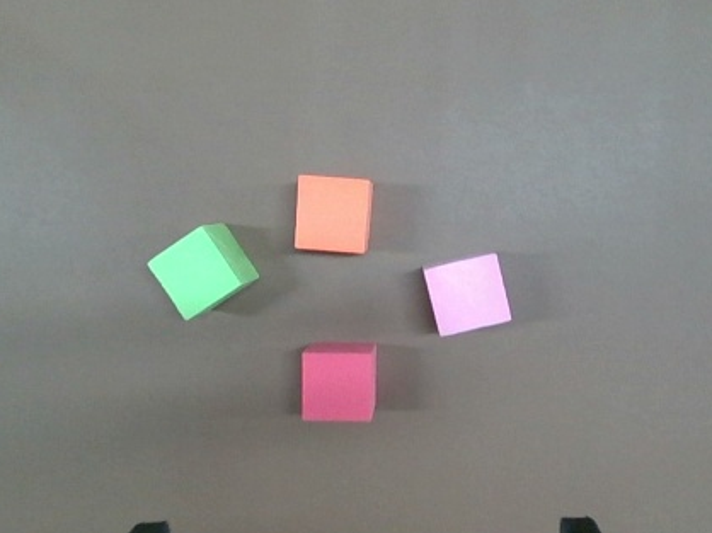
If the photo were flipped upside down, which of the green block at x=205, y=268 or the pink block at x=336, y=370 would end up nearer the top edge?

the pink block

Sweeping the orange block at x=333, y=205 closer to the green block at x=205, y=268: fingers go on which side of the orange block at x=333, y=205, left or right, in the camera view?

right

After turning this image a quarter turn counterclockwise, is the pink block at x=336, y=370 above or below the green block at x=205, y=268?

above

